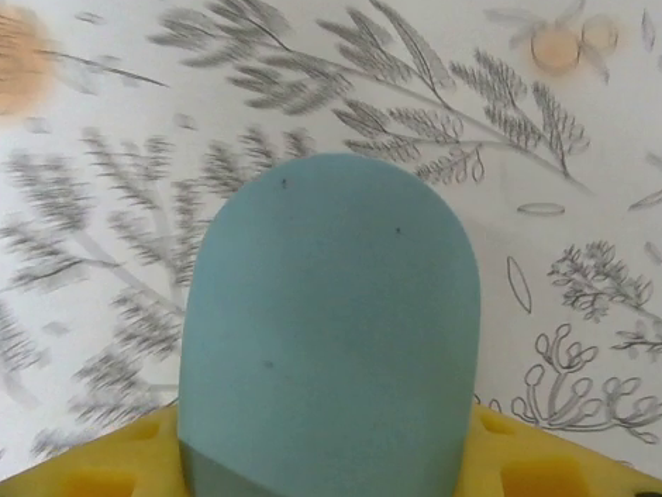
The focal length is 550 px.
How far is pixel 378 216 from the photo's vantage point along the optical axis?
0.236 feet

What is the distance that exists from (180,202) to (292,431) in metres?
0.077

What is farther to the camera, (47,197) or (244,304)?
(47,197)

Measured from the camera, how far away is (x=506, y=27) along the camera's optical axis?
13.2cm

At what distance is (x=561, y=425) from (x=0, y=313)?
14.0 centimetres

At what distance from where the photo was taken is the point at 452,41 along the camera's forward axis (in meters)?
0.132

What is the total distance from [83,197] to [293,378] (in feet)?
0.290

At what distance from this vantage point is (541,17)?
0.432ft

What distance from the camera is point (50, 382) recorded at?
0.441 feet

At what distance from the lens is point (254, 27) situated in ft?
0.434

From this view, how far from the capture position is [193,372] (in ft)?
0.243

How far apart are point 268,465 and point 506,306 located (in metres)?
0.080

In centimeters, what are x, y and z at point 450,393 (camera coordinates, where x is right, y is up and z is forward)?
(1.6, -1.9, 7.4)

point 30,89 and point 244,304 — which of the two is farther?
point 30,89

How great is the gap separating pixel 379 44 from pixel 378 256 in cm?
7.9

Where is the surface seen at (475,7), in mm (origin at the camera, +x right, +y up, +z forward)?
(35, 58, 132)

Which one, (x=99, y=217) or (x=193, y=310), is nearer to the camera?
(x=193, y=310)

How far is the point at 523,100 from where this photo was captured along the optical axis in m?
0.132

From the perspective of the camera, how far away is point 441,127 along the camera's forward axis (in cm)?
13.2

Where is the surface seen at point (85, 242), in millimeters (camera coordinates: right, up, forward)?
(-61, 1, 134)
